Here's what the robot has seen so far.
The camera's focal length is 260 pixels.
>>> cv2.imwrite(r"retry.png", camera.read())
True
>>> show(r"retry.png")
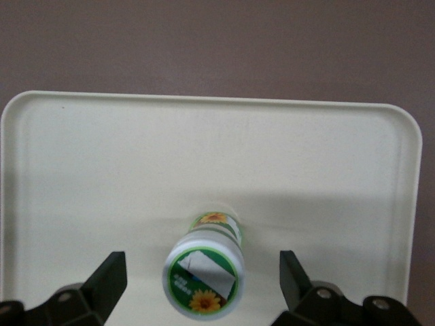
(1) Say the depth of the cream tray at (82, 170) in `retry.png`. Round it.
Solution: ~26 centimetres
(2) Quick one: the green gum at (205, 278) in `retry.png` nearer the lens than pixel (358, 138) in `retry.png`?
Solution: yep
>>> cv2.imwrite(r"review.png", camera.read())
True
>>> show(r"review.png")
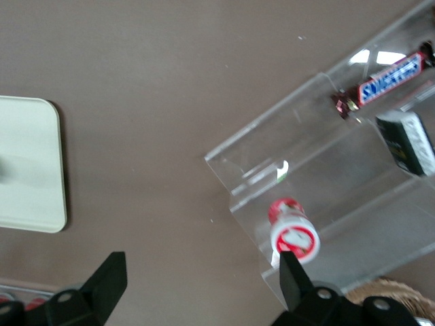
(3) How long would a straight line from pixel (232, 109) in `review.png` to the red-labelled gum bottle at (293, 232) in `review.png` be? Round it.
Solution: ~23 centimetres
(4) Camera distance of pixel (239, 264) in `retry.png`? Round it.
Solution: ~17 centimetres
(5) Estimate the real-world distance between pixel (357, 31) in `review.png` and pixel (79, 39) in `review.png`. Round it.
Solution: ~45 centimetres
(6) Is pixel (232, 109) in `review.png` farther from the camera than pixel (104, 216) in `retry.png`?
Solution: yep
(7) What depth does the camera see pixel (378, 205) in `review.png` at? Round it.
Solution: ~43 centimetres
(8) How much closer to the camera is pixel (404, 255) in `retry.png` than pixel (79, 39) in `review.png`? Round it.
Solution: 21 centimetres
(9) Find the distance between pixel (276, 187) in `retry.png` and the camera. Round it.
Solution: ~24 centimetres
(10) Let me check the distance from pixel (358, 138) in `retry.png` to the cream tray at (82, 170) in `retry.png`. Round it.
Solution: ~26 centimetres
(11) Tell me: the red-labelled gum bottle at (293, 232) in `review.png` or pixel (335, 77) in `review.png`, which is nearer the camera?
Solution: the red-labelled gum bottle at (293, 232) in `review.png`
